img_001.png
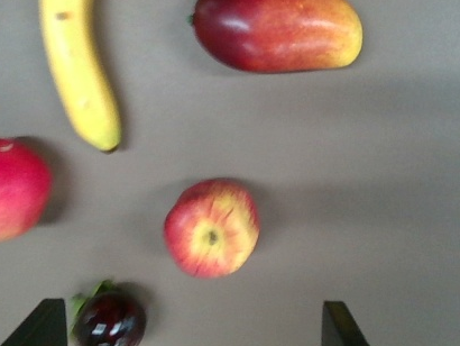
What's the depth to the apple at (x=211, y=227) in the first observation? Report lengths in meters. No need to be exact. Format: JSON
{"result_m": 0.31}
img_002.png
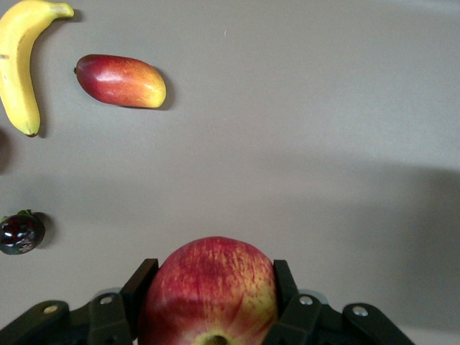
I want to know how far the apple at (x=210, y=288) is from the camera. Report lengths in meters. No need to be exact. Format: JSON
{"result_m": 0.11}
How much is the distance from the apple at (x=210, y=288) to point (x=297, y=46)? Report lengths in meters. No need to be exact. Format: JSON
{"result_m": 0.38}
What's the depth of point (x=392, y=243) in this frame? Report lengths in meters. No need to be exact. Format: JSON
{"result_m": 0.45}
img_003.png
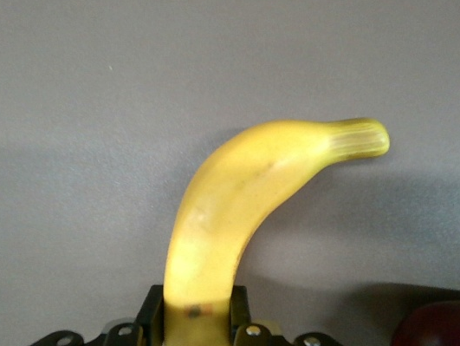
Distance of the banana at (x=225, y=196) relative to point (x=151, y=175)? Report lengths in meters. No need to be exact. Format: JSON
{"result_m": 0.06}
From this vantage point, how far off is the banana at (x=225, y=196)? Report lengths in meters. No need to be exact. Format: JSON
{"result_m": 0.14}
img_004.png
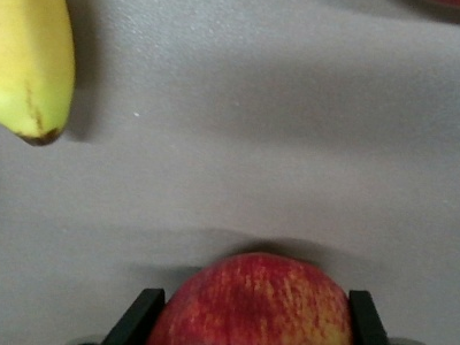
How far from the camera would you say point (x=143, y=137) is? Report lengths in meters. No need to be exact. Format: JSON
{"result_m": 0.16}
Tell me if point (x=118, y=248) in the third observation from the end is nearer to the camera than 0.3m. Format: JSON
{"result": false}
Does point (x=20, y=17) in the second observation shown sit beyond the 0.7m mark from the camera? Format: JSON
{"result": false}
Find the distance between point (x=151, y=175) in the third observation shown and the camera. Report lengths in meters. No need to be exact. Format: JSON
{"result_m": 0.18}
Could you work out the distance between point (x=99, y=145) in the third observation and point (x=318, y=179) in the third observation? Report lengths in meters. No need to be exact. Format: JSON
{"result_m": 0.12}
